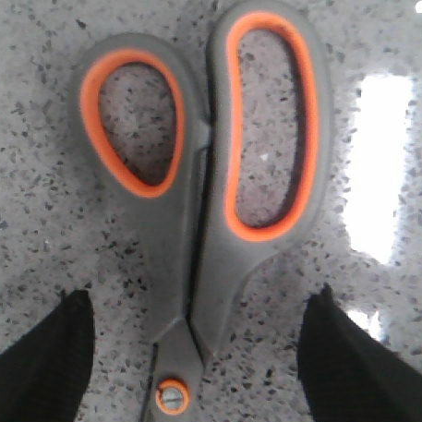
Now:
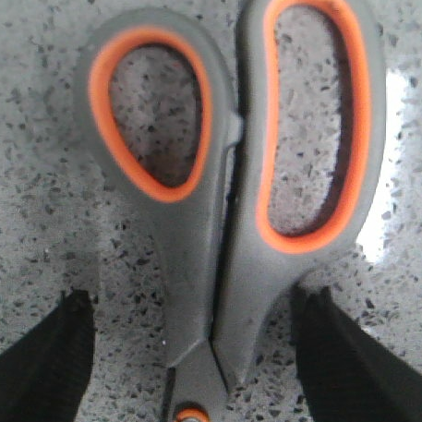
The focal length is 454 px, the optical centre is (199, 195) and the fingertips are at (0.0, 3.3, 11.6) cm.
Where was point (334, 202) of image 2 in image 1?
[293, 197]
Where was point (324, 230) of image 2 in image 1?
[284, 222]
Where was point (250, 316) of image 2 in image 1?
[220, 297]
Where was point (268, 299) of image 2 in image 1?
[236, 282]
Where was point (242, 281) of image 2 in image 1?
[213, 266]
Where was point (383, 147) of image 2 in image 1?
[332, 148]
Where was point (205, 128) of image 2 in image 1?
[179, 134]
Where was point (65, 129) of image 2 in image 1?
[61, 136]
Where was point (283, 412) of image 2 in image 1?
[254, 384]
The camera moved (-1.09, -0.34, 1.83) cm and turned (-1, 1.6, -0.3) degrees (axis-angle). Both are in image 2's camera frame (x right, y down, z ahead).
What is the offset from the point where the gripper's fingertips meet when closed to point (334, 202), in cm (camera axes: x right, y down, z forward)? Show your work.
In image 1: (293, 197)
Lens distortion: small
With the camera's turn undone = (293, 197) rotated by (1, -1.6, 0.3) degrees = (280, 190)
Disparity in x = 280 - 334 = -54 px
Pixels from centre = 280 - 199 = 81 px
Depth = (focal length * move right - pixels from centre * move ahead) / disparity = (454 * (-1.09) - 81 * 1.83) / (-54) = (-494.86 - 148.23) / (-54) = -643.09 / (-54) = 11.9 cm
Right of the camera = (x - centre x) * depth / focal length = (334 - 199) * 11.9 / 454 = 3.5 cm
Down from the camera = (y - centre y) * depth / focal length = (202 - 195) * 11.9 / 454 = 0.2 cm
From the fingertips = (right, down, depth) - fingertips = (3.5, 0.2, 11.9) - (0.0, 3.3, 11.6) = (3.5, -3.1, 0.3) cm
Would closing now pinch that exact spot? no
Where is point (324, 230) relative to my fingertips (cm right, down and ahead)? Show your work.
In image 1: (284, 222)
Lens distortion: small
With the camera's turn undone = (284, 222) rotated by (1, -1.6, 0.3) degrees = (271, 214)
Disparity in x = 271 - 324 = -53 px
Pixels from centre = 271 - 199 = 72 px
Depth = (focal length * move right - pixels from centre * move ahead) / disparity = (454 * (-1.09) - 72 * 1.83) / (-53) = (-494.86 - 131.76) / (-53) = -626.62 / (-53) = 11.8 cm
Right of the camera = (x - centre x) * depth / focal length = (324 - 199) * 11.8 / 454 = 3.2 cm
Down from the camera = (y - centre y) * depth / focal length = (230 - 195) * 11.8 / 454 = 0.9 cm
From the fingertips = (right, down, depth) - fingertips = (3.2, 0.9, 11.8) - (0.0, 3.3, 11.6) = (3.2, -2.4, 0.2) cm
Would closing now pinch that exact spot? no
